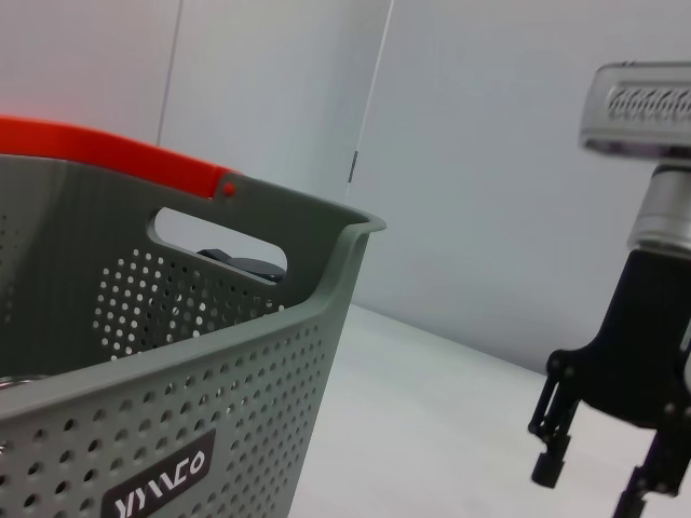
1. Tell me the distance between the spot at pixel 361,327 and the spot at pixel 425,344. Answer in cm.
I'd say 8.3 centimeters.
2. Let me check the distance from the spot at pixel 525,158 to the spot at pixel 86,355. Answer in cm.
Roughly 56.1 centimeters.
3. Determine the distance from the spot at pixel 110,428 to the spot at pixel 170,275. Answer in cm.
Straight line: 26.0 centimeters.
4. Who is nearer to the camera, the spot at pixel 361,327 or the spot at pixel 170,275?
The spot at pixel 170,275 is in front.
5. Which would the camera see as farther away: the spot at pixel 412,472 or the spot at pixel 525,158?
The farther one is the spot at pixel 525,158.
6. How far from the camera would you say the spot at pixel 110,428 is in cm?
Roughly 20.5 centimeters from the viewpoint.
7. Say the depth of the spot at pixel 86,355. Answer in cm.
Roughly 48.4 centimeters from the viewpoint.
